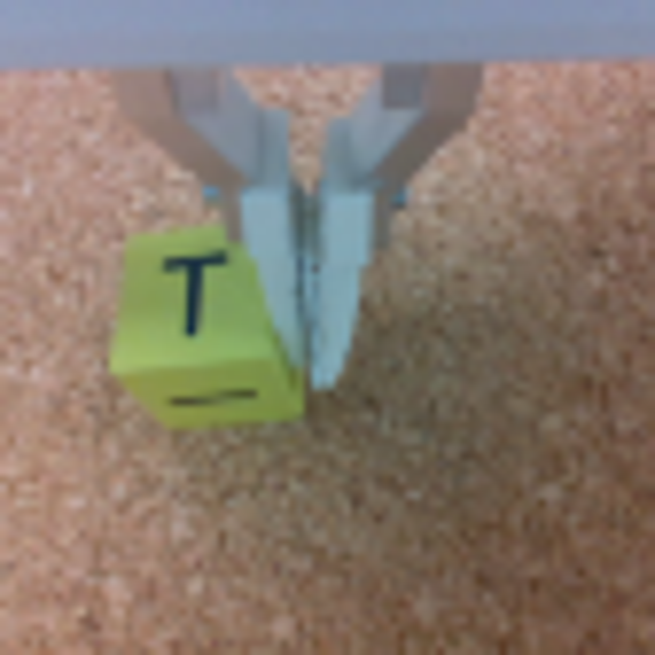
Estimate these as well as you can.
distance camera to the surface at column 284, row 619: 173 mm.
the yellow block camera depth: 174 mm.
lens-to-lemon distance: Not in view.
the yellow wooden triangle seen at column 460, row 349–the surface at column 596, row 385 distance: Not found.
